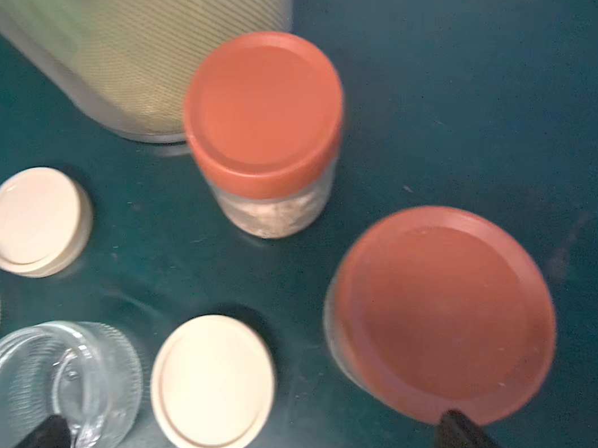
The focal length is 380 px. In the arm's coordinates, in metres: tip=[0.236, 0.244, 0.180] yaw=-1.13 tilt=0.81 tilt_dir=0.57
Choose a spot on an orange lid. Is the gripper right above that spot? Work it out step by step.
Orange lid: pixel (445, 323)
Spot straight below the gripper: (279, 393)
Error right in the picture ≈ 0.072 m
Error up in the picture ≈ 0.033 m
Picture right, in the arm's axes = (cos(yaw), sin(yaw)) = (cos(-1.13), sin(-1.13)) = (0.427, -0.904)
Picture up, in the arm's axes = (-sin(yaw), cos(yaw)) = (0.904, 0.427)
Move = error right * picture right + error up * picture up = 0.072 * (0.427, -0.904) + 0.033 * (0.904, 0.427) = (0.061, -0.051) m
Goal = tip + move = (0.236, 0.244) + (0.061, -0.051) = (0.297, 0.193) m
Distance to move = sqrt(0.061^2 + (-0.051)^2) = 0.080 m
Lined up (within 0.02 m)? 0.080 >= 0.02, so no
